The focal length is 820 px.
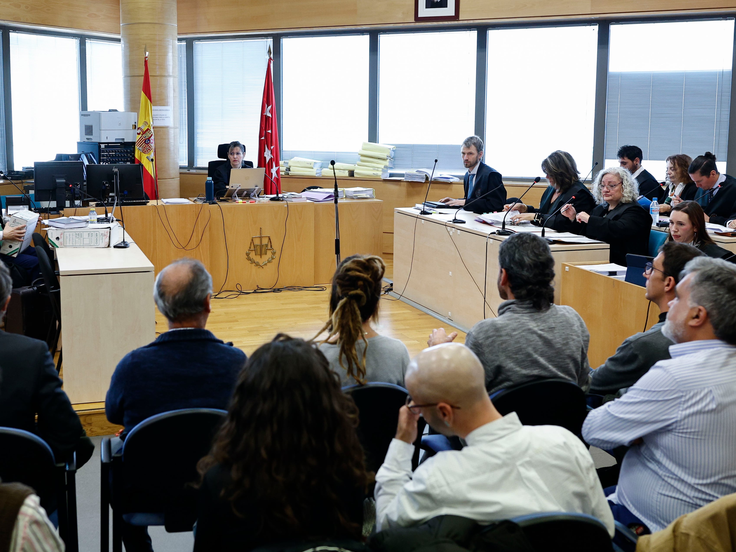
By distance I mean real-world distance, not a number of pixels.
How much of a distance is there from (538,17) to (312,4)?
234 cm

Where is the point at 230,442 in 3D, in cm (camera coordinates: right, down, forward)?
(-26, 32, 156)

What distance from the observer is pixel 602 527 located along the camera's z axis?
1.68 metres

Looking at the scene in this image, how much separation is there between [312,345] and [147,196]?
20.5ft

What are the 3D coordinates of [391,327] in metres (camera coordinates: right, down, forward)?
(0.17, 0.38, 6.06)

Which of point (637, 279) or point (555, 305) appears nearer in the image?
point (555, 305)

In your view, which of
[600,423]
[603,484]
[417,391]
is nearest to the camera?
[417,391]

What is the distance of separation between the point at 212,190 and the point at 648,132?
422 centimetres

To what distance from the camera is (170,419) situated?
2.25m

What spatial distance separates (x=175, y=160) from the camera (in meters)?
8.49

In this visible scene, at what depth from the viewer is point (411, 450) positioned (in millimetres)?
1837

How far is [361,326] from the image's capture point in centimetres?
263

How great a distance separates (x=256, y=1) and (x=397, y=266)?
11.7 ft

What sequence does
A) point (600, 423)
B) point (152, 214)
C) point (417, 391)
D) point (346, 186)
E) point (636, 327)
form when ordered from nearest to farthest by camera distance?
1. point (417, 391)
2. point (600, 423)
3. point (636, 327)
4. point (152, 214)
5. point (346, 186)

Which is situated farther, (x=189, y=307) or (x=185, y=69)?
(x=185, y=69)

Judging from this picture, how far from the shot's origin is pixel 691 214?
14.1 ft

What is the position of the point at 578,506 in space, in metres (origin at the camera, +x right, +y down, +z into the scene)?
(0.45, 0.50, 1.82)

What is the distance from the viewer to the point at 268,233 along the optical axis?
23.5 ft

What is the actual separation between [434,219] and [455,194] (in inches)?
74.2

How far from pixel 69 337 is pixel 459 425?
2765mm

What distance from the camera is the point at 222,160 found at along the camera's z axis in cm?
809

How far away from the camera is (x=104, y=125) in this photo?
24.8 ft

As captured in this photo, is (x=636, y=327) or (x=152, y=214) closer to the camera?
(x=636, y=327)
